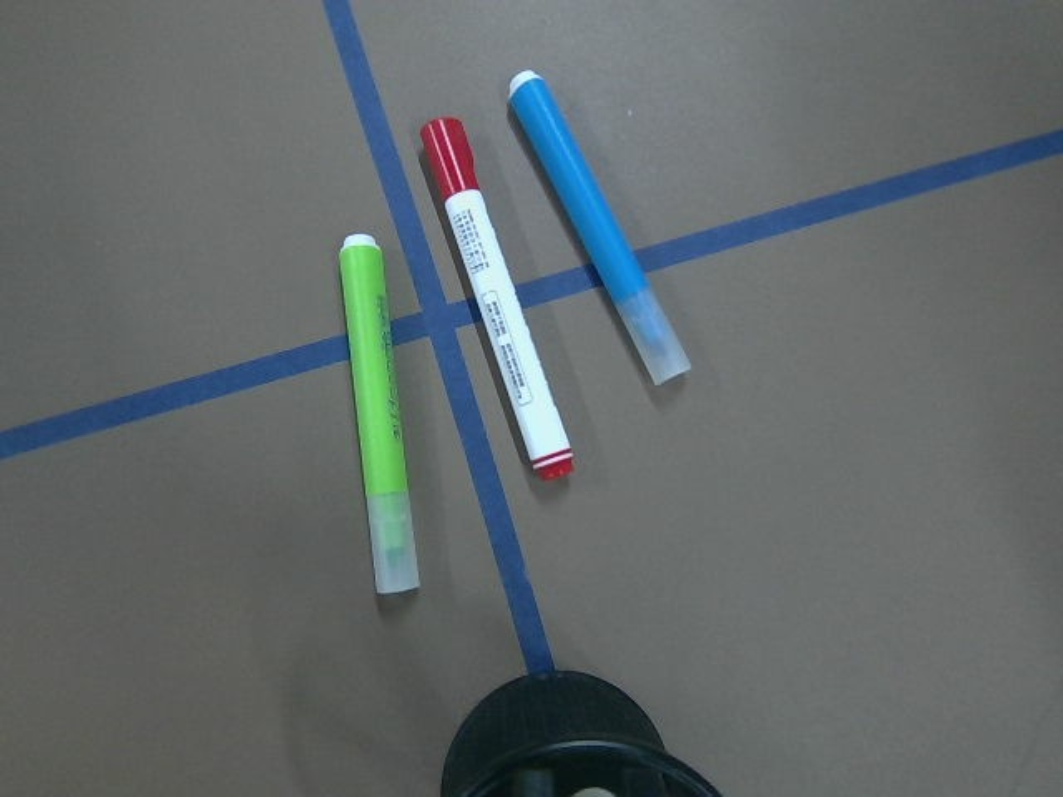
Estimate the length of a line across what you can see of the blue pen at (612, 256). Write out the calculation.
Actual span ≈ 13.2 cm
Edges: (518, 74), (674, 376)
Apparent span = √((674 - 518)² + (376 - 74)²) = 340 px
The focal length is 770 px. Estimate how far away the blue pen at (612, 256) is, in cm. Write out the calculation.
Distance from the camera = focal length × actual span / apparent span = 770 × 13.2 / 340 = 29.9 cm
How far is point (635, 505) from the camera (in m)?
0.292
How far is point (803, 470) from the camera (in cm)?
29.7
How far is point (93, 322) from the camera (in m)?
0.290
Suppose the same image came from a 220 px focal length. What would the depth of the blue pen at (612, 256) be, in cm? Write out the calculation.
Distance from the camera = focal length × actual span / apparent span = 220 × 13.2 / 340 = 8.5 cm
